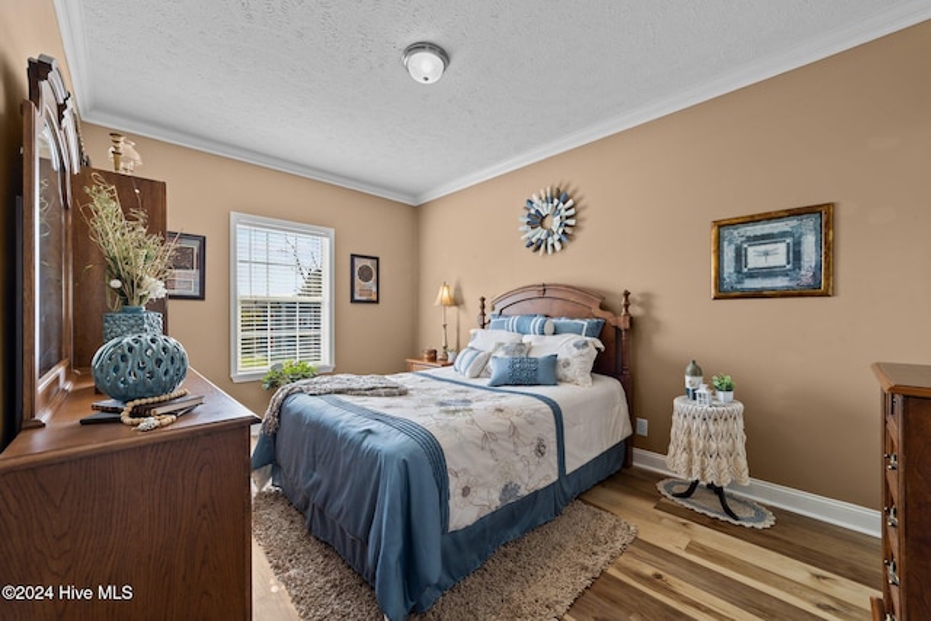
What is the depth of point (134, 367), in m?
1.034
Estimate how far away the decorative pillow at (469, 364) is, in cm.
322.5
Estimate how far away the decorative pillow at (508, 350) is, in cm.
304.6
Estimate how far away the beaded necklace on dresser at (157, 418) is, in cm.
95.3
